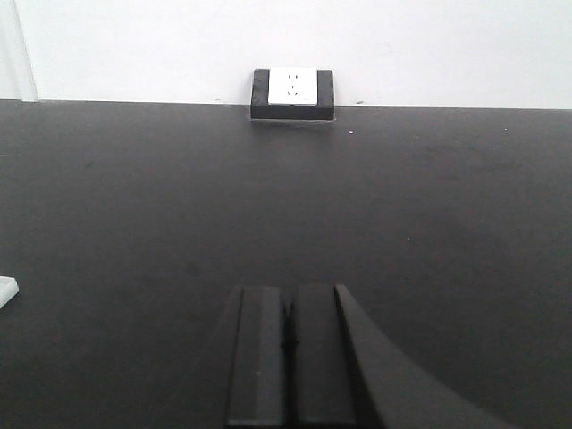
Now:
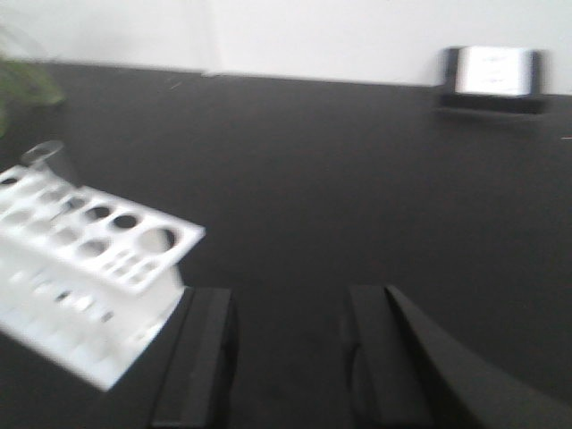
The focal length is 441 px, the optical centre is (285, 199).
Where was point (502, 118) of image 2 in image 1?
[304, 123]
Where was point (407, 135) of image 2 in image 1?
[225, 138]
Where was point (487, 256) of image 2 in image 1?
[287, 213]
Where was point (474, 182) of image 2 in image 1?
[279, 166]
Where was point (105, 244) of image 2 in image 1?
out of view
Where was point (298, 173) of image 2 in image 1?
[119, 171]
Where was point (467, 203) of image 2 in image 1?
[273, 180]
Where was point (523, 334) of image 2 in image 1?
[312, 259]
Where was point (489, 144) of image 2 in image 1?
[292, 140]
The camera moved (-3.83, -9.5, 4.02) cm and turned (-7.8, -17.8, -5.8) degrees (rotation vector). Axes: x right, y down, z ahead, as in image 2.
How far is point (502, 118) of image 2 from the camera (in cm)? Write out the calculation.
In image 1: (304, 123)
Lens distortion: small
Corrected for the turn = (304, 123) rotated by (7.8, 17.8, 5.8) degrees = (463, 61)
Shift in y = 61 - 118 = -57 px
Pixels from centre = 61 - 199 = -138 px
Depth = (focal length · move down - pixels from centre · move ahead) / shift = (441 · (-9.5) - (-138) · 4.02) / (-57) = (-4189.5 - (-554.76)) / (-57) = -3634.74 / (-57) = 63.8 cm
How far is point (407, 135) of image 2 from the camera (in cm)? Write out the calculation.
In image 1: (225, 138)
Lens distortion: small
Corrected for the turn = (225, 138) rotated by (7.8, 17.8, 5.8) degrees = (373, 75)
Shift in y = 75 - 135 = -60 px
Pixels from centre = 75 - 199 = -124 px
Depth = (focal length · move down - pixels from centre · move ahead) / shift = (441 · (-9.5) - (-124) · 4.02) / (-60) = (-4189.5 - (-498.48)) / (-60) = -3691.02 / (-60) = 61.5 cm
